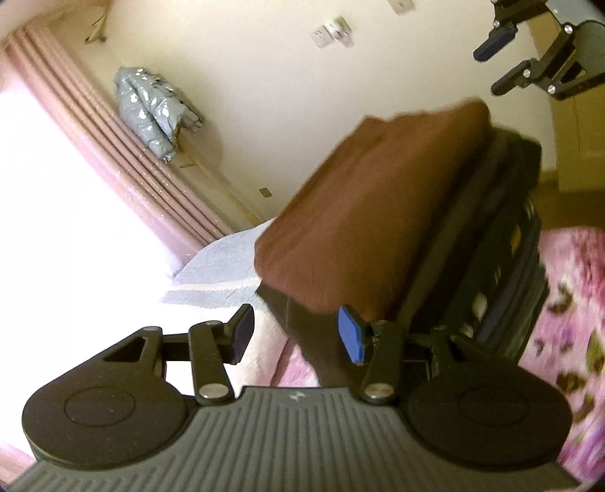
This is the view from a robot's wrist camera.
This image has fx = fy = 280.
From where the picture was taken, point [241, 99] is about 1.48 m away.
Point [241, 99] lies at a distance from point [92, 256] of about 1.28 m.
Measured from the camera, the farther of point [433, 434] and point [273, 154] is point [273, 154].
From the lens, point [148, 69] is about 1.35 m away.
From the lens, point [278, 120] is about 1.55 m away.
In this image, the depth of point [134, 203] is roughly 1.53 m.
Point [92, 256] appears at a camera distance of 1.33 m.
